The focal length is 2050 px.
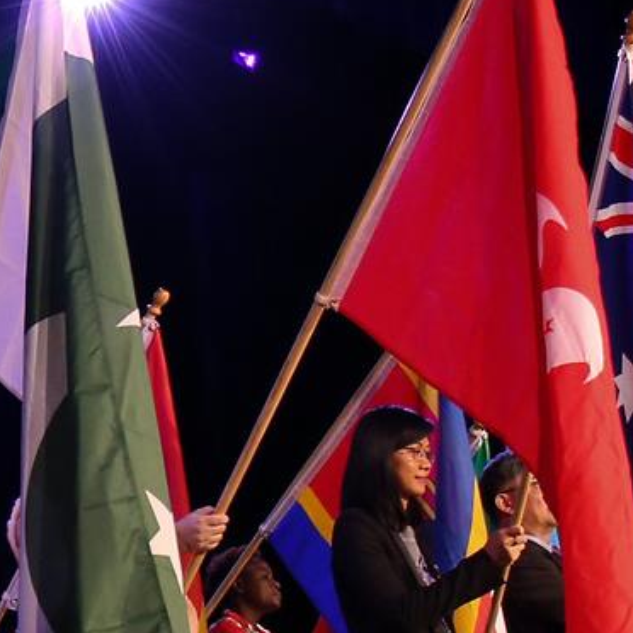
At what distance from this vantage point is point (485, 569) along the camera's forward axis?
4006 mm

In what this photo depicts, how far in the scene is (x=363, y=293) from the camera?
401 centimetres

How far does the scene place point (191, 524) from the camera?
4007mm

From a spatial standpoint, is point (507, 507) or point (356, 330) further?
point (356, 330)

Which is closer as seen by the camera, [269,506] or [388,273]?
[388,273]

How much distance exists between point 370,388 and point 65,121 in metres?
2.12

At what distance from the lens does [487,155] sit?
4.20 meters

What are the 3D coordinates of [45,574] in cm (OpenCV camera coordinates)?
(-46, 44, 354)

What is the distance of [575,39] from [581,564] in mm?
5944

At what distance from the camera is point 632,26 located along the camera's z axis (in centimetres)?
471

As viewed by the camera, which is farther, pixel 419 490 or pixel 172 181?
pixel 172 181

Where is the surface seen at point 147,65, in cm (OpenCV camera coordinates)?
(-69, -103, 854)

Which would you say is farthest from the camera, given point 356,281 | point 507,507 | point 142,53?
point 142,53

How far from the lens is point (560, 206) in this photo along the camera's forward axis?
4.07 meters

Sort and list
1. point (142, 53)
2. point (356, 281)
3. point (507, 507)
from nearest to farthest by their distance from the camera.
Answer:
point (356, 281)
point (507, 507)
point (142, 53)

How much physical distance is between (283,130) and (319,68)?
0.32 meters

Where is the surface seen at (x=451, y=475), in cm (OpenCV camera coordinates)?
(34, 40, 509)

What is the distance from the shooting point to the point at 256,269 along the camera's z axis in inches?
353

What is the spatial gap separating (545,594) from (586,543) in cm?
86

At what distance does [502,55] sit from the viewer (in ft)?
14.0

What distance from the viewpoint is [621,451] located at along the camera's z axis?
12.7 ft

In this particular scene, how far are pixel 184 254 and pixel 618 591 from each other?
16.9ft

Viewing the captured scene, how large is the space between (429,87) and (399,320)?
502 millimetres
